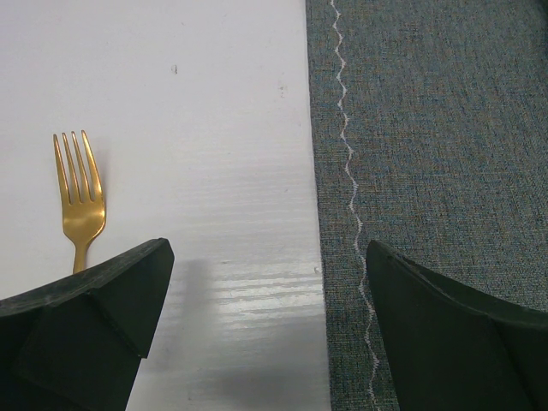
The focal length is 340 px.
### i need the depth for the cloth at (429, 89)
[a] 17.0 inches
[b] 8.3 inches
[b] 8.3 inches

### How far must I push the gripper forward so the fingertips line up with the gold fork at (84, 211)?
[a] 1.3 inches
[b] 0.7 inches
[a] 1.3 inches

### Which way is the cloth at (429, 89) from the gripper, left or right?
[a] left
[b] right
[b] right

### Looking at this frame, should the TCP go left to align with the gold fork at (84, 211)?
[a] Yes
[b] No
[a] Yes

